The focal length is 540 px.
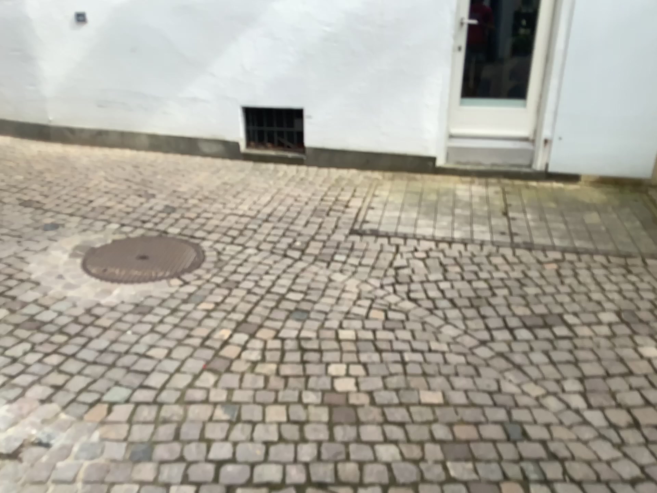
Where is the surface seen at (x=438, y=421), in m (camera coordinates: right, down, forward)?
(0.45, 0.68, 2.10)

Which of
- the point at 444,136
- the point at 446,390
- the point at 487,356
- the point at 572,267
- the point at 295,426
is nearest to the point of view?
the point at 295,426

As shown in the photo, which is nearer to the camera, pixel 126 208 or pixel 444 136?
pixel 126 208

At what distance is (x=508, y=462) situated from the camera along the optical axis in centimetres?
193

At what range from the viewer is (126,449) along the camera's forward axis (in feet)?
6.22

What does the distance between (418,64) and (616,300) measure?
2.51 m

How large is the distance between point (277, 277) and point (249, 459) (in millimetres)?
1442

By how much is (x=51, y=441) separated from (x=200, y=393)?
21.6 inches

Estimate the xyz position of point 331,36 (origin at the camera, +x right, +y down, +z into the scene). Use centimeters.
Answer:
(7, -178, 457)

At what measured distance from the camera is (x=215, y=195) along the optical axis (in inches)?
173

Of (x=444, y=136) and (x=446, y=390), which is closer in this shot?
(x=446, y=390)

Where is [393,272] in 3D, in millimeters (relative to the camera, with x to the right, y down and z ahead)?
(423, 154, 3293)

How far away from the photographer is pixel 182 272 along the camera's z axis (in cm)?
324

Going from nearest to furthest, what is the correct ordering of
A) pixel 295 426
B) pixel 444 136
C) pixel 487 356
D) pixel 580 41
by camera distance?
pixel 295 426 < pixel 487 356 < pixel 580 41 < pixel 444 136

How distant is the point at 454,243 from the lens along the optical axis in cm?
362

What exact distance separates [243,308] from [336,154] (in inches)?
97.8

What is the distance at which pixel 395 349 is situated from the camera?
2539 millimetres

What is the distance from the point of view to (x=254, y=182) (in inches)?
183

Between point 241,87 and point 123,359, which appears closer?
point 123,359

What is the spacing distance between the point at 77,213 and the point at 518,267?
3.12 metres

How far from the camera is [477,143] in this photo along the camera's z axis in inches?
184

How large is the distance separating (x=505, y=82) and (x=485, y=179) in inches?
34.7

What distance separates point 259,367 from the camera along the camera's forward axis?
2371 mm
